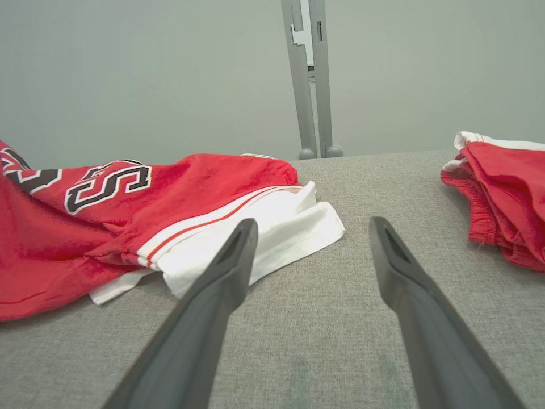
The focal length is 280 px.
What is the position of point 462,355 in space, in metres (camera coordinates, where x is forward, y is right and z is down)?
(0.056, 0.041, 0.033)

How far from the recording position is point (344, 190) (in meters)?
0.29

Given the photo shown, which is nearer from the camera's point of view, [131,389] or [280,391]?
[131,389]

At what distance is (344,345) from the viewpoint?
157 millimetres

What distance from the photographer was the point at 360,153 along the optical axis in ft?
2.21

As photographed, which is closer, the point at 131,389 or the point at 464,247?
the point at 131,389

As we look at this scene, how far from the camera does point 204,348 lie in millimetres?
66

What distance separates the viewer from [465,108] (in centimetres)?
56.6

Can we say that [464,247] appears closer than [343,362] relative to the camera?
No

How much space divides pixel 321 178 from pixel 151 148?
58.2cm

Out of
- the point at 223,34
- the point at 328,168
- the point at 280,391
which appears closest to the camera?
the point at 280,391

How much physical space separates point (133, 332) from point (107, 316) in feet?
0.09

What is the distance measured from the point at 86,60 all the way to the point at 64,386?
701 mm

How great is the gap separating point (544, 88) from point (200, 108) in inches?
29.43

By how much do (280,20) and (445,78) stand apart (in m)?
0.35

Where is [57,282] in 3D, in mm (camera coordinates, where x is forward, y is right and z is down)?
(212, -154, 56)

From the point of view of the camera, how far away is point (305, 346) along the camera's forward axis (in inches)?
6.35

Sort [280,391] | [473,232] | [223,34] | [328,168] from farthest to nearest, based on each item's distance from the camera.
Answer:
[223,34]
[328,168]
[473,232]
[280,391]

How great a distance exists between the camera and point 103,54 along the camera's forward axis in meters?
0.63

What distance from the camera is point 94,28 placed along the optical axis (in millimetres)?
604

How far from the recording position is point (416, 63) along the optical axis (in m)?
0.54

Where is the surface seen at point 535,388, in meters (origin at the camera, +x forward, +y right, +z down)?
(0.121, 0.129, 0.092)

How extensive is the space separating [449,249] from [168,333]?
20.3 centimetres
